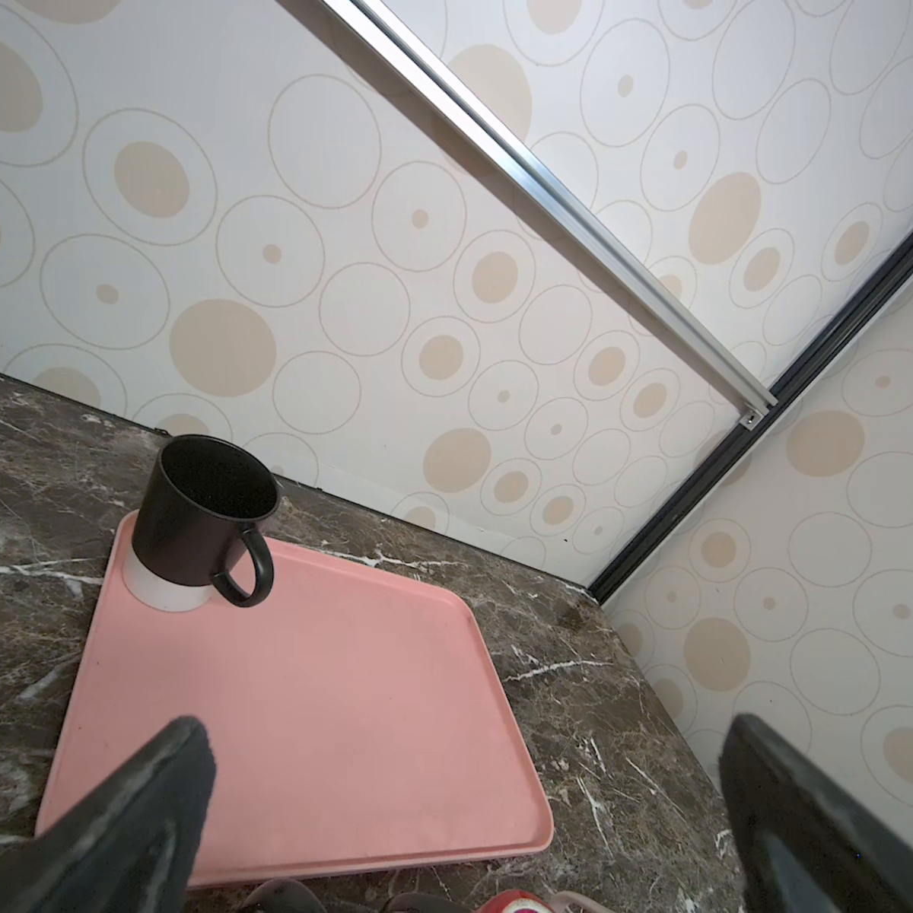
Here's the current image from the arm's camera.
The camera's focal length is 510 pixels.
The nearer to the camera, of the pink tray near (344, 692) and the handle near (252, 537), is the handle.
A grasp on the matte black tapered mug near (212, 492) requires a jaw opening of about 8.2 centimeters.
